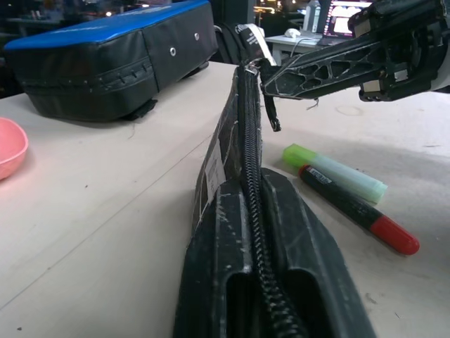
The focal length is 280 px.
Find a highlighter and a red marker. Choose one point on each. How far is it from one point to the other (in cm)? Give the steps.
Highlighter: at (337, 173), depth: about 28.4 cm
Red marker: at (358, 210), depth: about 23.8 cm
Difference across the image: about 3.2 cm
Depth difference = 28.4 - 23.8 = 4.6 cm
Distance = sqrt(difference across the image^2 + depth difference^2) = sqrt(3.2^2 + 4.6^2) = 5.6 cm
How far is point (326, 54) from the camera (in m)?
0.154
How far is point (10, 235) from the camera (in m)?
0.218
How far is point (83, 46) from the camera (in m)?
0.326
